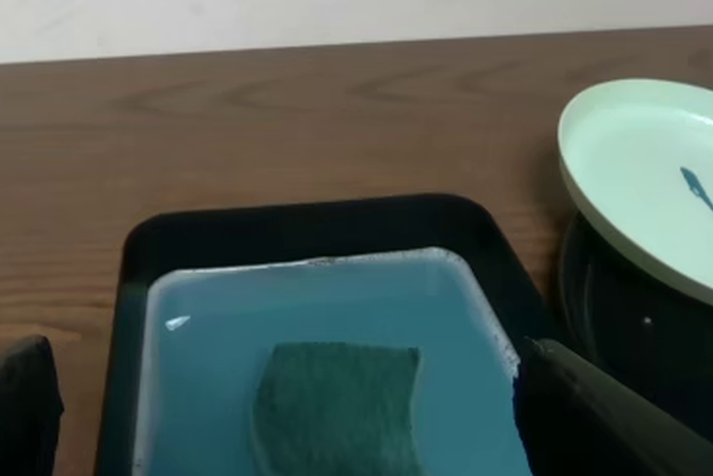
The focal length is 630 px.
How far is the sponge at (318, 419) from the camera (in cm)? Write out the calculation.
Physical size ≈ 6.1 cm
Edges: (253, 419), (410, 419)
Apparent size = 410 - 253 = 157 px
Depth = focal length × physical size / apparent size = 630 × 6.1 / 157 = 24.5 cm
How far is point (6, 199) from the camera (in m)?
0.408
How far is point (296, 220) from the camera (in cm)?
33.7
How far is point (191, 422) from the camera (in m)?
0.265
